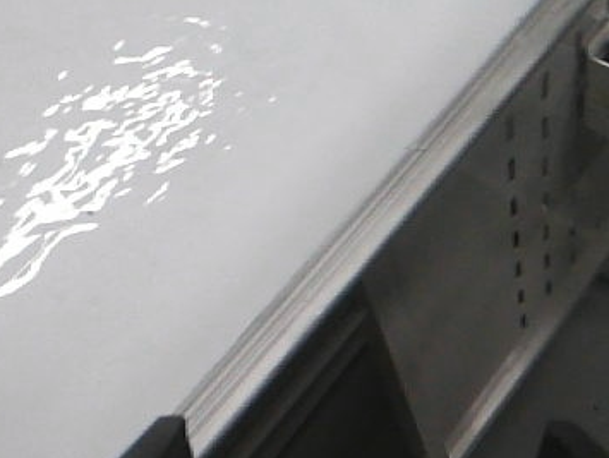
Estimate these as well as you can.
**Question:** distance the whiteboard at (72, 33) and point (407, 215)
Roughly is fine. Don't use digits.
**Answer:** Fourteen centimetres

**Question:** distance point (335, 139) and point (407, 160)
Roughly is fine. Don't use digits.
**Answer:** Three centimetres

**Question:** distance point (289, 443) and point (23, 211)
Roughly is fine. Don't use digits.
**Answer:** Twenty-five centimetres

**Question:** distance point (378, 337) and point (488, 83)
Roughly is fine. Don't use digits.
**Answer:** Seventeen centimetres

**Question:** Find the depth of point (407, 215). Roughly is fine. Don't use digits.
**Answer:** Thirty-four centimetres

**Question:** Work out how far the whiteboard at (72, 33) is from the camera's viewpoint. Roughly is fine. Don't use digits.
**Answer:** Twenty-nine centimetres

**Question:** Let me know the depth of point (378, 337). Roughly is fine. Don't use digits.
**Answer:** Forty-seven centimetres

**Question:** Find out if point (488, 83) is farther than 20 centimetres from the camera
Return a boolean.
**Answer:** True

